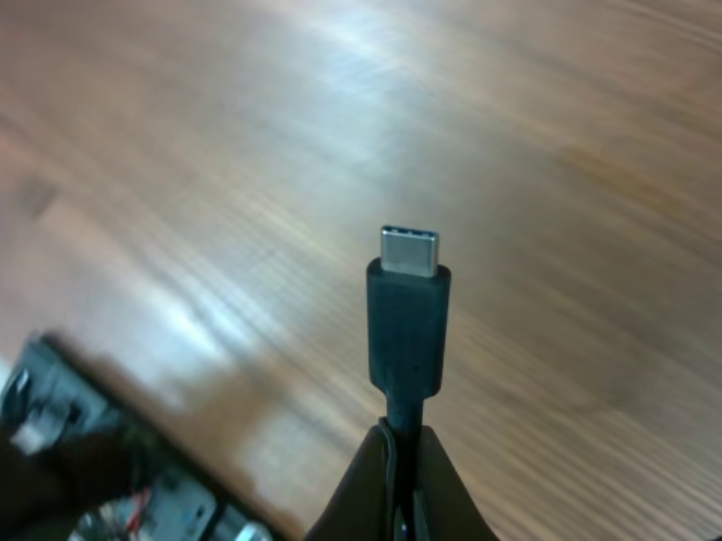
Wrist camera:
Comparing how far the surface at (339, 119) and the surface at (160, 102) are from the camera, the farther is the surface at (160, 102).
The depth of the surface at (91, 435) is 40.6 cm.
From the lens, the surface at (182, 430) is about 43.5 cm away.
